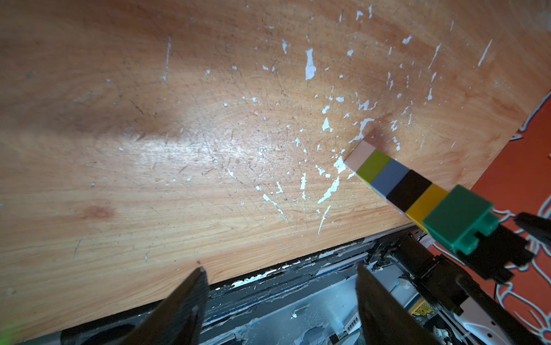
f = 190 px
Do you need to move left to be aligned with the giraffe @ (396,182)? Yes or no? no
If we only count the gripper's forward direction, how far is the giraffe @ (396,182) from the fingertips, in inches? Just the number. 3.3
